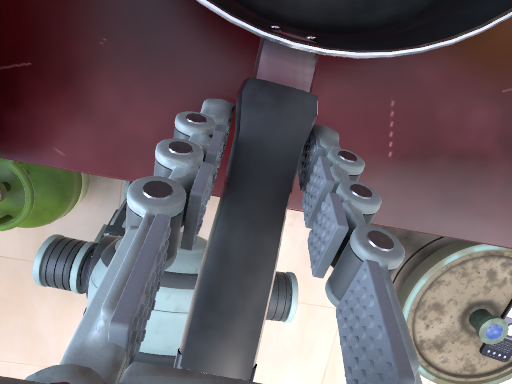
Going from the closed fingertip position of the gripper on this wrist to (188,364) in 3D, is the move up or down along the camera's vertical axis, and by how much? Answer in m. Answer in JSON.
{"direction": "down", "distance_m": 0.083}

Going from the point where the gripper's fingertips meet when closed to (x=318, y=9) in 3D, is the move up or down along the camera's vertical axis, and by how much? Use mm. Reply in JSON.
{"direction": "up", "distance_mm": 78}

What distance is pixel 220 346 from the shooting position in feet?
0.463

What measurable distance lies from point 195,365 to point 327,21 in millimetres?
172

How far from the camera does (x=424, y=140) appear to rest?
226mm

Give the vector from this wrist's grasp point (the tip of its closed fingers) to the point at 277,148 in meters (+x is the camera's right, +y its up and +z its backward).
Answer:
(0.004, 0.002, 0.008)

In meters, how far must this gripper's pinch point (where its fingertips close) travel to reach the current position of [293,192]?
0.086

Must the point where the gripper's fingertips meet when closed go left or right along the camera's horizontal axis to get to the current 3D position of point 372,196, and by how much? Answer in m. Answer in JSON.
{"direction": "right", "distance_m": 0.034}

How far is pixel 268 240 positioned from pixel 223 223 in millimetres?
19

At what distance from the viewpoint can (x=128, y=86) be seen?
0.692ft

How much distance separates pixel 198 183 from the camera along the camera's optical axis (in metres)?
0.102

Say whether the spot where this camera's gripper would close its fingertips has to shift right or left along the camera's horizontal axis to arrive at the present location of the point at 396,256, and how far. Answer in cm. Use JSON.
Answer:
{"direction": "right", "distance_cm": 3.3}

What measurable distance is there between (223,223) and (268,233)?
0.71 inches

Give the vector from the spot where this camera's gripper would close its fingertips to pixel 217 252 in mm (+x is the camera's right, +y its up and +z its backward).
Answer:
(-19, -39, 8)

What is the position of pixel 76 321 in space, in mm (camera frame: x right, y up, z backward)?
(-615, -444, -1231)

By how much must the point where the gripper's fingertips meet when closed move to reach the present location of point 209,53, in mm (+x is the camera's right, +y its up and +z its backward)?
(-31, 65, -59)

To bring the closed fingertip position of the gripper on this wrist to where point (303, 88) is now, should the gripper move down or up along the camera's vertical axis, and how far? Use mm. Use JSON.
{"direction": "up", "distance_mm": 27}

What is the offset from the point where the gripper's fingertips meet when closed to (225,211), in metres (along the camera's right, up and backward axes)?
(-0.016, -0.023, 0.008)

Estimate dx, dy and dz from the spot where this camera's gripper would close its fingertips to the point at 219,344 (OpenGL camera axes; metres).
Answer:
(-0.018, -0.075, 0.008)

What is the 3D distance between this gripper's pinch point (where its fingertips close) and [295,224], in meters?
1.039
